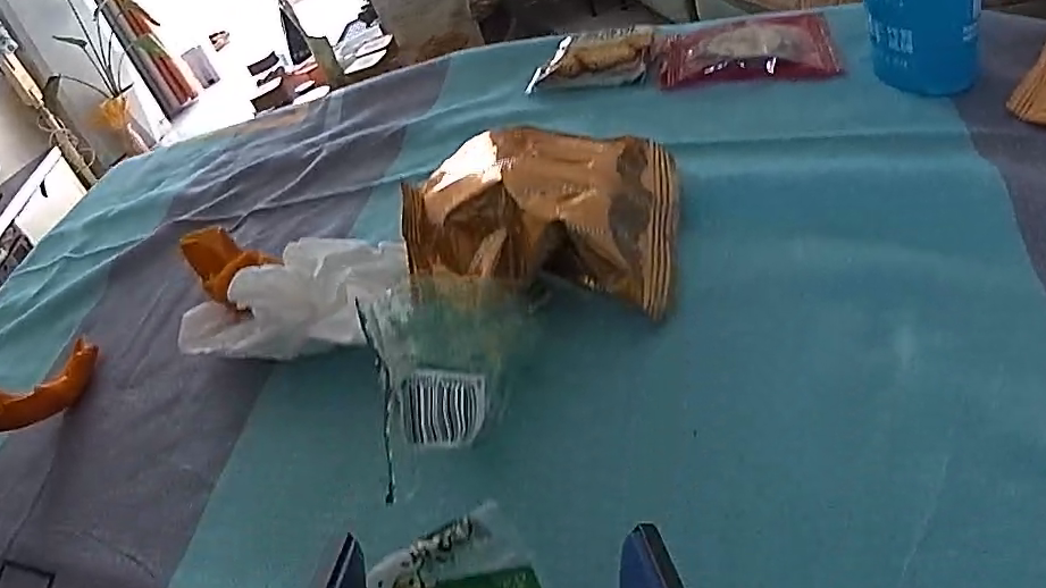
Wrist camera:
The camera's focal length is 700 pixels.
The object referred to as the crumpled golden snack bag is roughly 89 millimetres long.
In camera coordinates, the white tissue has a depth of 218 millimetres.
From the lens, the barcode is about 173 millimetres away.
